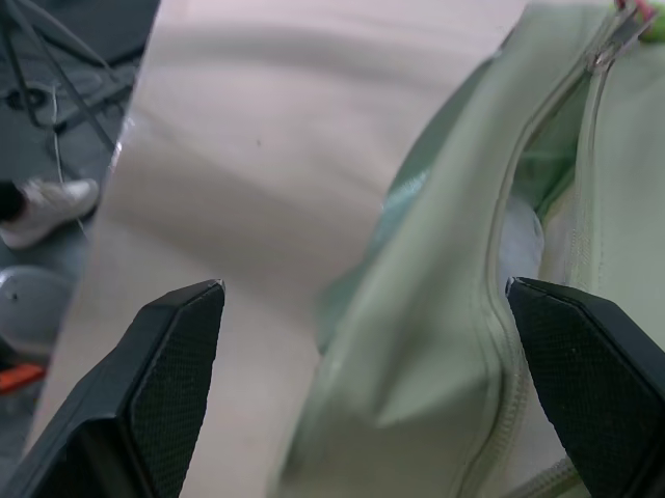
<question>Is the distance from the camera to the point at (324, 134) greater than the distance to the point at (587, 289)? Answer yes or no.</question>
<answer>yes</answer>
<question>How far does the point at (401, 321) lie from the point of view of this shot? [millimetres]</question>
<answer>94 mm</answer>
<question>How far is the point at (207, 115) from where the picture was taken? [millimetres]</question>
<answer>334 mm</answer>
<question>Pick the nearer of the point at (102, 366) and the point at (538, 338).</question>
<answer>the point at (102, 366)</answer>
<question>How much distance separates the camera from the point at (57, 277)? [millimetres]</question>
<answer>378 mm</answer>
